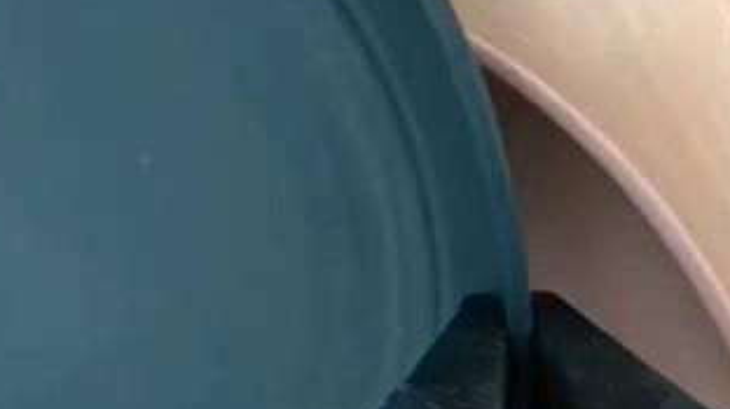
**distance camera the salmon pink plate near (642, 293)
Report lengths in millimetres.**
141mm.

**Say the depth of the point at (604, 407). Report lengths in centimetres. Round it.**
7cm.

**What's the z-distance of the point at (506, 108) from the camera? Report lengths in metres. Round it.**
0.14m.

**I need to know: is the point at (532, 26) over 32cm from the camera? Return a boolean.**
False

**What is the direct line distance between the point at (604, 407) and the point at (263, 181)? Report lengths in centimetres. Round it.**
8cm.

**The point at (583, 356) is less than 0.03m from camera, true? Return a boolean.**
False

